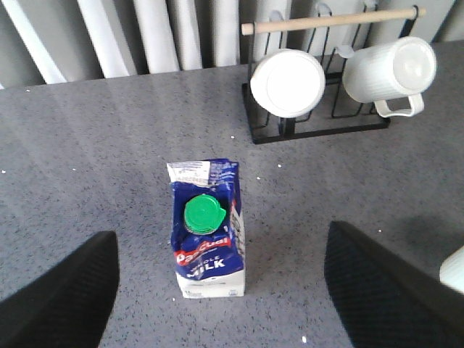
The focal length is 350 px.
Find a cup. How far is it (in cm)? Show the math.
Location: (399, 69)
Edge pixels: (382, 45), (402, 115)
Size in the image = sqrt((402 - 382)**2 + (115 - 45)**2) = 73 px
Real size ~ 10.4 cm
Depth = focal length * real size / size in the image = 350 * 10.4 / 73 = 49.9 cm
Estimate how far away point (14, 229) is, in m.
0.499
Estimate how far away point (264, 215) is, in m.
0.510
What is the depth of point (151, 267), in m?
0.468
